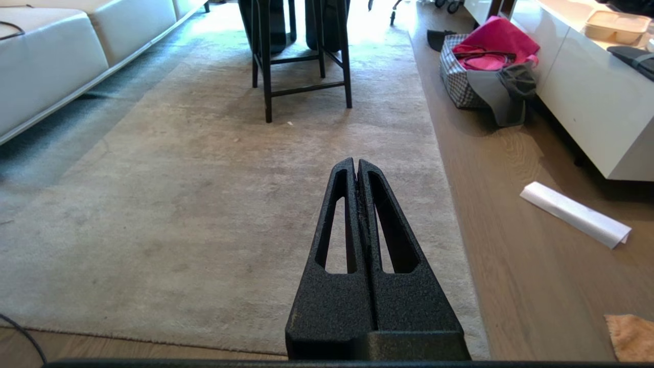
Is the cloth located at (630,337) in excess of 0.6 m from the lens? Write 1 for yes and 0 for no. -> 1
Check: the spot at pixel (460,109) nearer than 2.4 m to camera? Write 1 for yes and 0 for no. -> 1
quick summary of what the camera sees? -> A black gripper points out over a light rug on a wooden floor, with a pale sofa on the left, a dark stool ahead, and a basket of fabric items and a white cabinet on the right.
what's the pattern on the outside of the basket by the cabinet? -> Small checks in grey and white
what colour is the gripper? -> Black
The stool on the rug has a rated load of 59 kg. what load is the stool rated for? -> 59 kg
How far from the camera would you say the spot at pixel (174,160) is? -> It's about 1.28 m away.
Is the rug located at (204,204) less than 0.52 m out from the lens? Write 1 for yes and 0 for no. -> 0
